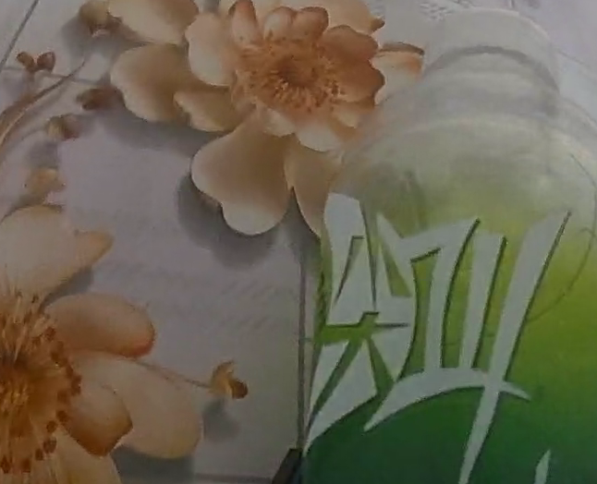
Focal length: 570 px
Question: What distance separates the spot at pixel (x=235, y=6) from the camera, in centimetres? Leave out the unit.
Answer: 19.3

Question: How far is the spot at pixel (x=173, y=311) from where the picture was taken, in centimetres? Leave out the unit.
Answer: 13.7

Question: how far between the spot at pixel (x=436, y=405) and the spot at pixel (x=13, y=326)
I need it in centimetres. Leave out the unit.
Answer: 9.8

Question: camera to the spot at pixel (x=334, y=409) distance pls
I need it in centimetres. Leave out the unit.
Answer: 9.4

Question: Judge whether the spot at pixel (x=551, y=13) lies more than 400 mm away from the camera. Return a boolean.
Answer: False

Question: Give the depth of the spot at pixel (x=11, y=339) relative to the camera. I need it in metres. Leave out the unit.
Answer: 0.121

